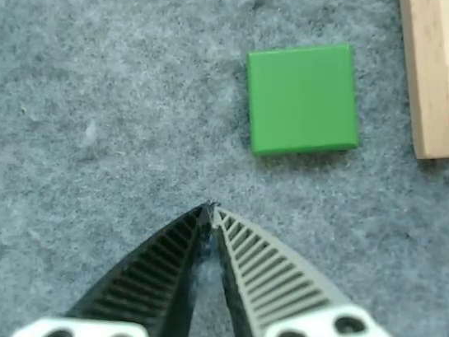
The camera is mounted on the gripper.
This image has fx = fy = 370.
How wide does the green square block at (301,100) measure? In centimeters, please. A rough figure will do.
3 centimeters wide.
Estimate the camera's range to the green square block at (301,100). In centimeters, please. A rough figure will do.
Around 12 centimeters.
